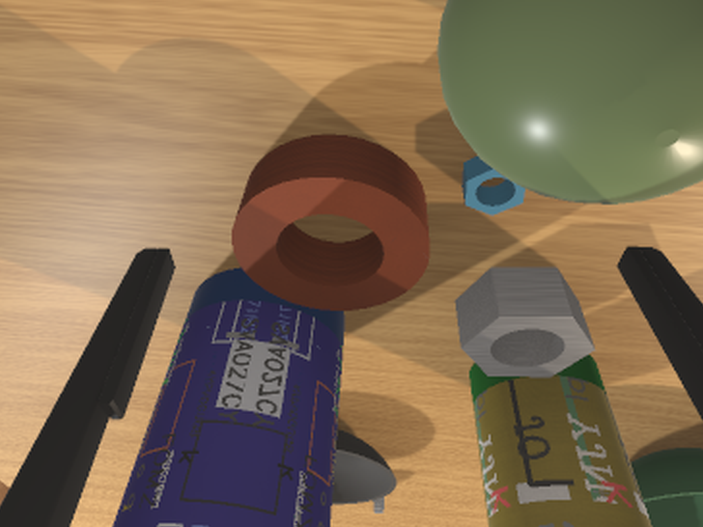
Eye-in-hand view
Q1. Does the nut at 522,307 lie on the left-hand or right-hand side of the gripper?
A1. Right, as far as I can tell.

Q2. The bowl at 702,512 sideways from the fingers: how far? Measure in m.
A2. 0.195 metres to the right, roughly.

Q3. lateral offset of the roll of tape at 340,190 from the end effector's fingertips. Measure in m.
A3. Around 0.011 metres to the left.

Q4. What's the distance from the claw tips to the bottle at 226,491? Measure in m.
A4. Distance is 0.080 metres.

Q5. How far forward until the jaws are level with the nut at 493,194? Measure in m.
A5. Something like 0.040 metres.

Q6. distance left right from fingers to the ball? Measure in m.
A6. Close to 0.025 metres to the right.

